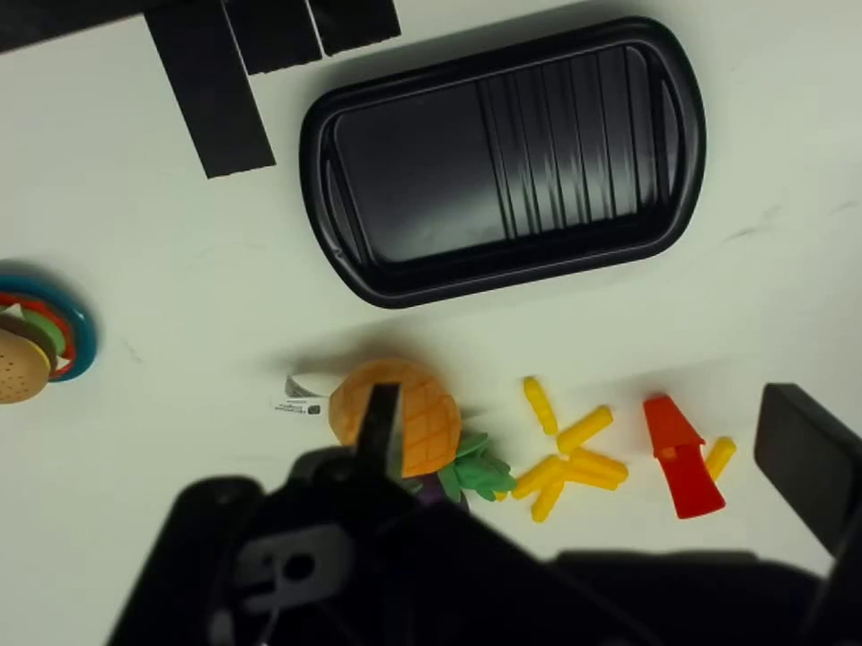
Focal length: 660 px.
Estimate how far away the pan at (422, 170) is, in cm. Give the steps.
Actual span ≈ 25.7 cm
Edges: (309, 217), (704, 121)
Span in the image = √((704 - 309)² + (217 - 121)²) = 406 px
Distance = focal length × actual span / span in the image = 660 × 25.7 / 406 = 41.8 cm
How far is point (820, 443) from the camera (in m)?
0.132
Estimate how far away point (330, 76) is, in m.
0.422
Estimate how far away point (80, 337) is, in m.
0.507
